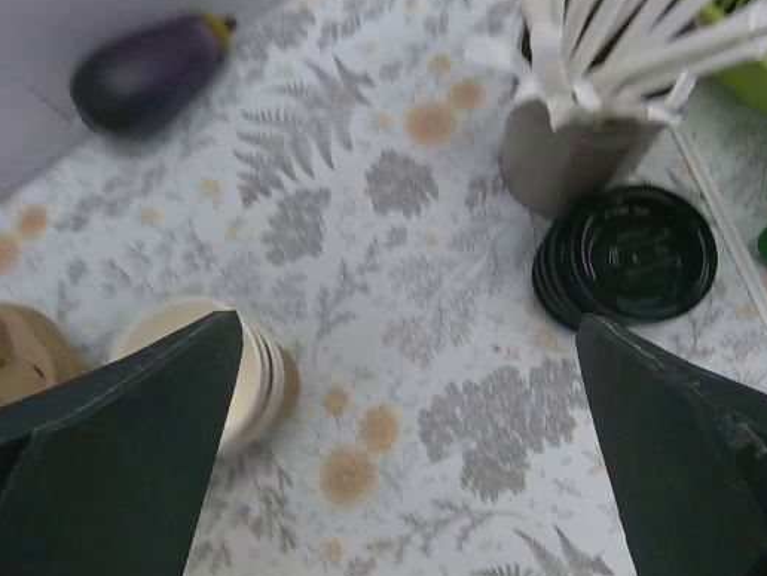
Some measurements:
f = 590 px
1. How wide should I open the fingers to get around the round black lid at x=642, y=247? A rough figure will do. Spell it out.
Nine centimetres.
2. Please tell me the depth of the takeout coffee cup at x=269, y=384 as seen from the camera. A rough figure will do. Spell it out.
Thirty-four centimetres.
